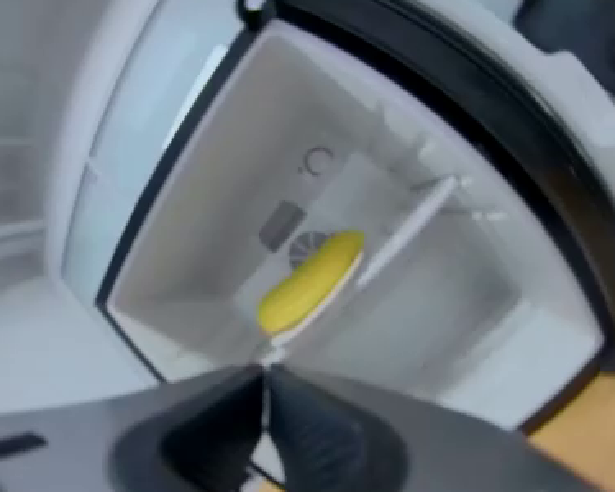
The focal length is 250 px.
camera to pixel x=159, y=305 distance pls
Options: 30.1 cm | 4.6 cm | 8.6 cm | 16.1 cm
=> 30.1 cm
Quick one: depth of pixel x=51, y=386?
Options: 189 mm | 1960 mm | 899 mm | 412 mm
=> 899 mm
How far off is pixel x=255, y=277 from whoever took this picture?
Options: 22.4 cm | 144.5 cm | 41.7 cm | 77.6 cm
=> 41.7 cm
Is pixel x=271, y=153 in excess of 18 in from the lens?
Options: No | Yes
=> No
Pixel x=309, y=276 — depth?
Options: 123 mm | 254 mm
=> 254 mm
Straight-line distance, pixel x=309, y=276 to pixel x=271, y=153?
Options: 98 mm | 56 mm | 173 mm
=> 173 mm
